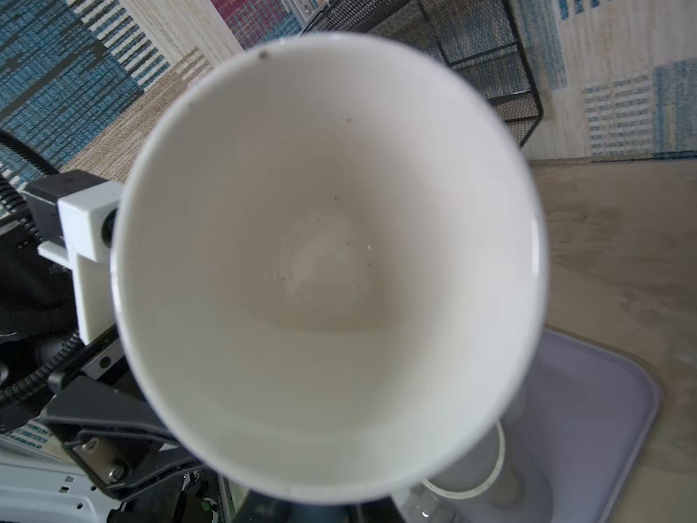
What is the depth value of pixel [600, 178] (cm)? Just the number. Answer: 45.2
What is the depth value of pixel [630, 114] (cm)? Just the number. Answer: 42.8
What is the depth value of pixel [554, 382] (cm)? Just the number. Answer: 32.4
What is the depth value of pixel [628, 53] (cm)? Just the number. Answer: 38.8
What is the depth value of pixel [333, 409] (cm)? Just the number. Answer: 7.7
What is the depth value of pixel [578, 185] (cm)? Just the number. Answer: 46.4
